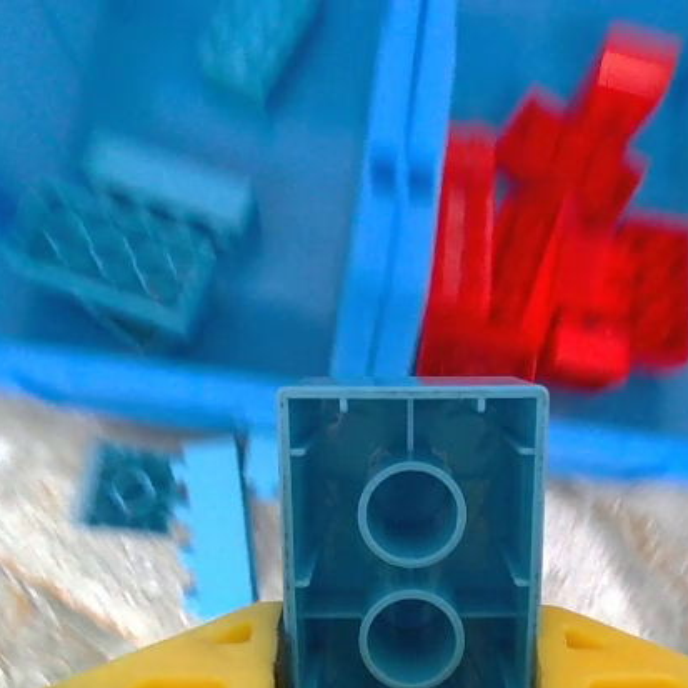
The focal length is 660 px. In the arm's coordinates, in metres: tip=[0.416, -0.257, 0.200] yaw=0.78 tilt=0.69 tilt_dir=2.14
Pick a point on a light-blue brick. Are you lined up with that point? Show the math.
Light-blue brick: at (410, 552)
Spot straight below the gripper: (407, 646)
Offset right in the image ~ -0.001 m
Offset up in the image ~ 0.013 m
Image right, in the arm's axes = (cos(yaw), sin(yaw)) = (cos(0.78), sin(0.78)) = (0.711, 0.703)
Image up, in the arm's axes = (-sin(yaw), cos(yaw)) = (-0.703, 0.711)
Move = offset right * image right + offset up * image up = -0.001 * (0.711, 0.703) + 0.013 * (-0.703, 0.711) = (-0.010, 0.009) m
Target = tip + move = (0.416, -0.257) + (-0.010, 0.009) = (0.406, -0.248) m
Distance to move = sqrt((-0.010)**2 + 0.009**2) = 0.013 m
Lined up (within 0.02 m)? 0.013 < 0.02, so yes
